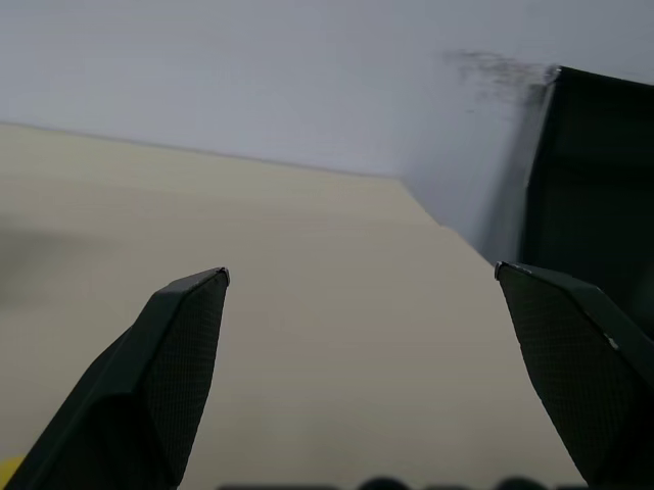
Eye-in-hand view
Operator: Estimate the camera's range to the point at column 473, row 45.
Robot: 66.7cm
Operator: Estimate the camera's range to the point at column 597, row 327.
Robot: 6.9cm
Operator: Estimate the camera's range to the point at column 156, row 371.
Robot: 6.4cm
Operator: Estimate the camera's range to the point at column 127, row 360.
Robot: 6.3cm
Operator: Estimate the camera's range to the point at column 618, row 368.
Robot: 6.4cm
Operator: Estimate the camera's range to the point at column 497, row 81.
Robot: 70.5cm
